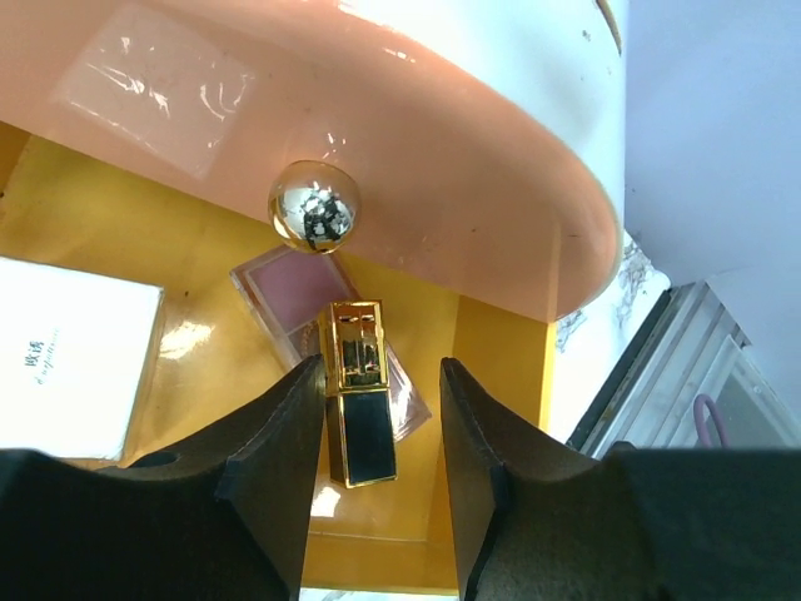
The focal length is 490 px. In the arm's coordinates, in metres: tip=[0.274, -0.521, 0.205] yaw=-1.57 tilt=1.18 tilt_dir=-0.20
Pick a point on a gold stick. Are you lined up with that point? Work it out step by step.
Gold stick: at (358, 406)
Going straight down, the gripper lands at: (309, 392)
Error right in the picture: about 0.012 m
Error up in the picture: about -0.008 m
Picture right, in the arm's axes = (cos(yaw), sin(yaw)) = (cos(-1.57), sin(-1.57)) = (0.001, -1.000)
Picture up, in the arm's axes = (-sin(yaw), cos(yaw)) = (1.000, 0.001)
Move = error right * picture right + error up * picture up = 0.012 * (0.001, -1.000) + (-0.008) * (1.000, 0.001) = (-0.008, -0.012) m
Goal = tip + move = (0.274, -0.521) + (-0.008, -0.012) = (0.266, -0.533) m
Length of the move = sqrt((-0.008)^2 + (-0.012)^2) = 0.014 m
Lined up (within 0.02 m)? 0.014 < 0.02, so yes
